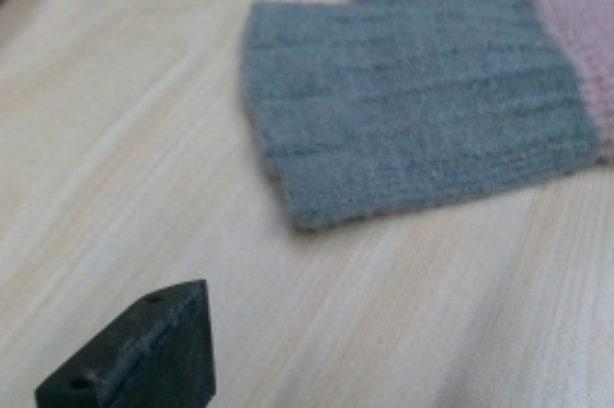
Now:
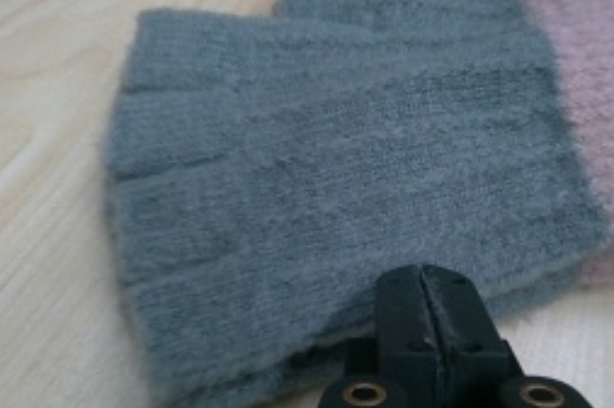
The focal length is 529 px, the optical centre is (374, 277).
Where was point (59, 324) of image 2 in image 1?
[215, 168]
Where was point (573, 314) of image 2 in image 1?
[595, 183]
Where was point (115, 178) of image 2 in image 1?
[252, 74]
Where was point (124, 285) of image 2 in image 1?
[260, 145]
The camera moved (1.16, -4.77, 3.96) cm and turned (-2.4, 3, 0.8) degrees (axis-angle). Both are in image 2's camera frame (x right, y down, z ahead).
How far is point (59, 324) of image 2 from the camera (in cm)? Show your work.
In image 1: (215, 168)
Lens distortion: small
Corrected for the turn = (215, 168) rotated by (2.4, -3, -0.8) degrees = (181, 145)
Shift in y = 145 − 324 = -179 px
Pixels from centre = 145 − 277 = -132 px
Depth = (focal length × move down − pixels from centre × move ahead) / shift = (529 × (-4.77) − (-132) × 3.96) / (-179) = (-2523.33 − (-522.72)) / (-179) = -2000.61 / (-179) = 11.2 cm
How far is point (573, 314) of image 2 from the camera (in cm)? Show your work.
In image 1: (595, 183)
Lens distortion: small
Corrected for the turn = (595, 183) rotated by (2.4, -3, -0.8) degrees = (563, 159)
Shift in y = 159 − 314 = -155 px
Pixels from centre = 159 − 277 = -118 px
Depth = (focal length × move down − pixels from centre × move ahead) / shift = (529 × (-4.77) − (-118) × 3.96) / (-155) = (-2523.33 − (-467.28)) / (-155) = -2056.05 / (-155) = 13.3 cm
